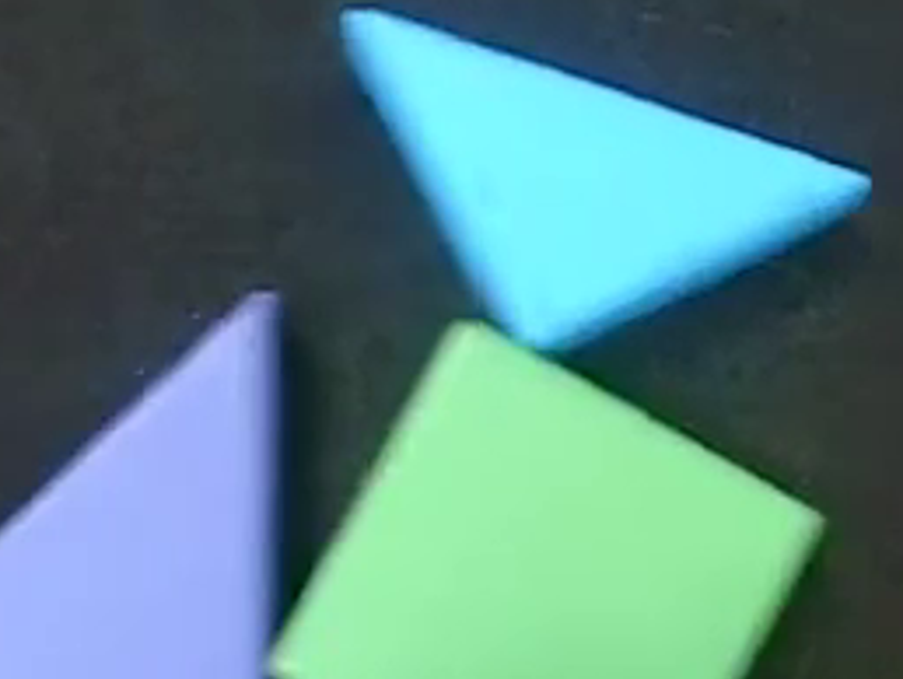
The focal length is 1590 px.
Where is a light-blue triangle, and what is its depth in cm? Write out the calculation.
Location: (586, 180)
Opposite edges: (524, 340), (611, 85)
Size in the image = √((611 − 524)² + (340 − 85)²) = 269 px
True size ≈ 2.3 cm
Distance = focal length × true size / size in the image = 1590 × 2.3 / 269 = 13.6 cm
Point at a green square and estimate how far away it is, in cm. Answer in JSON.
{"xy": [547, 589], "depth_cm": 13.2}
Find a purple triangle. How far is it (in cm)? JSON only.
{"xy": [113, 638], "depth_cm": 13.1}
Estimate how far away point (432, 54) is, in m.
0.136
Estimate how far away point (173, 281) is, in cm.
14.3
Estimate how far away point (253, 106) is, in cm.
14.5
